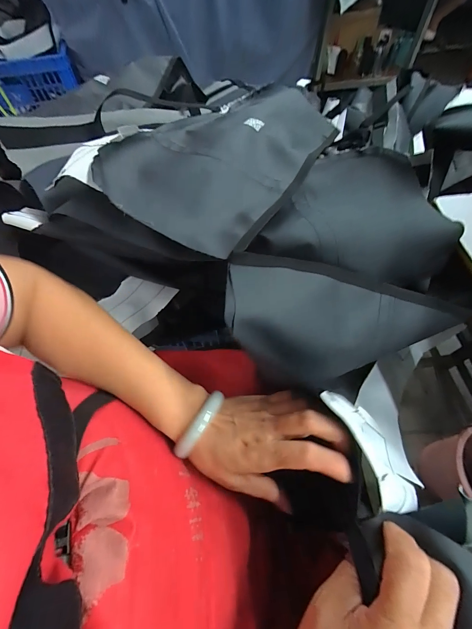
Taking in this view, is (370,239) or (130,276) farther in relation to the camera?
(130,276)

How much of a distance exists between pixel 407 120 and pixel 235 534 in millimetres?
902

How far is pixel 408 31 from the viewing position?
4.966 feet

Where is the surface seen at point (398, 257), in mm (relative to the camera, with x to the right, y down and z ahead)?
(206, -72, 369)

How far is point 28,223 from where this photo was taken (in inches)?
14.00

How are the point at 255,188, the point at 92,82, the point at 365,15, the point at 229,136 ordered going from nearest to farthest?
the point at 255,188 → the point at 229,136 → the point at 92,82 → the point at 365,15

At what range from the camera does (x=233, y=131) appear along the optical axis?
43.3cm

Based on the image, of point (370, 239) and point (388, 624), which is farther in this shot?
point (370, 239)

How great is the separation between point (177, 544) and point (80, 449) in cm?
10.2

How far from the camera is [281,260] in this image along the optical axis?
272mm

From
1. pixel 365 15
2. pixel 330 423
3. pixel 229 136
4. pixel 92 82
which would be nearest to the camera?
pixel 330 423

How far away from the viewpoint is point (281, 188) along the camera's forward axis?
0.37 metres

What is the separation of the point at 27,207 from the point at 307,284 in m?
0.40

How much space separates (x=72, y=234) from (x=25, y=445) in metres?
0.27

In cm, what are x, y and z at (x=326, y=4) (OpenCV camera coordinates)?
(40.4, -138.5, 129.3)

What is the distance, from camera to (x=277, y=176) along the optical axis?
0.39 metres

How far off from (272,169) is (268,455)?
1.144 ft

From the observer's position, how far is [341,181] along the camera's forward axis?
1.314ft

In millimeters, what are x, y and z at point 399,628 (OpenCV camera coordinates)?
(83, 161, 148)

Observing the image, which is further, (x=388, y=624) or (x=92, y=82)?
(x=92, y=82)

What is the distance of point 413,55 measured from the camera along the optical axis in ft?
5.23

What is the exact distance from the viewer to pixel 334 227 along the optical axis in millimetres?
392

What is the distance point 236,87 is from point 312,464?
3.189 ft
